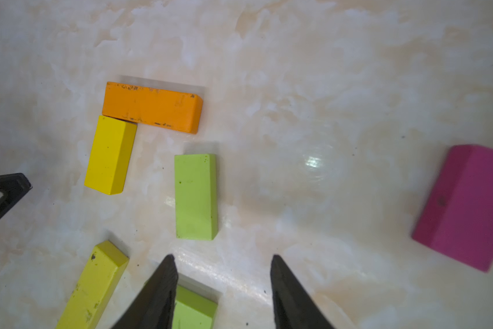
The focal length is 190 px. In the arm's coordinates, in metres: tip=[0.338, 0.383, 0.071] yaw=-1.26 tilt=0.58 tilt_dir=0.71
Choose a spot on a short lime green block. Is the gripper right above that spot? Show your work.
Short lime green block: pixel (195, 196)
Spot straight below the gripper: (246, 236)
Gap right in the picture ≈ -0.034 m
Gap up in the picture ≈ 0.028 m
Picture right, in the arm's axes = (cos(yaw), sin(yaw)) = (cos(-1.26), sin(-1.26)) = (0.306, -0.952)
Picture up, in the arm's axes = (-sin(yaw), cos(yaw)) = (0.952, 0.306)
Move = gap right × picture right + gap up × picture up = -0.034 × (0.306, -0.952) + 0.028 × (0.952, 0.306) = (0.016, 0.041) m
Goal = tip + move = (0.338, 0.383) + (0.016, 0.041) = (0.354, 0.424) m
Length of the move = √(0.016² + 0.041²) = 0.044 m
Lined up (within 0.02 m)? 0.044 ≥ 0.02, so no
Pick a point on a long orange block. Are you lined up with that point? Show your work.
Long orange block: pixel (153, 107)
Spot straight below the gripper: (246, 236)
Gap right in the picture ≈ -0.072 m
Gap up in the picture ≈ 0.093 m
Picture right, in the arm's axes = (cos(yaw), sin(yaw)) = (cos(-1.26), sin(-1.26)) = (0.306, -0.952)
Picture up, in the arm's axes = (-sin(yaw), cos(yaw)) = (0.952, 0.306)
Move = gap right × picture right + gap up × picture up = -0.072 × (0.306, -0.952) + 0.093 × (0.952, 0.306) = (0.067, 0.097) m
Goal = tip + move = (0.338, 0.383) + (0.067, 0.097) = (0.405, 0.480) m
Length of the move = √(0.067² + 0.097²) = 0.118 m
Lined up (within 0.02 m)? 0.118 ≥ 0.02, so no
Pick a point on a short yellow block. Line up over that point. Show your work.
Short yellow block: pixel (110, 155)
Spot straight below the gripper: (246, 236)
Gap right in the picture ≈ -0.112 m
Gap up in the picture ≈ 0.058 m
Picture right, in the arm's axes = (cos(yaw), sin(yaw)) = (cos(-1.26), sin(-1.26)) = (0.306, -0.952)
Picture up, in the arm's axes = (-sin(yaw), cos(yaw)) = (0.952, 0.306)
Move = gap right × picture right + gap up × picture up = -0.112 × (0.306, -0.952) + 0.058 × (0.952, 0.306) = (0.021, 0.124) m
Goal = tip + move = (0.338, 0.383) + (0.021, 0.124) = (0.359, 0.507) m
Length of the move = √(0.021² + 0.124²) = 0.126 m
Lined up before the move (within 0.02 m)? 0.126 ≥ 0.02, so no
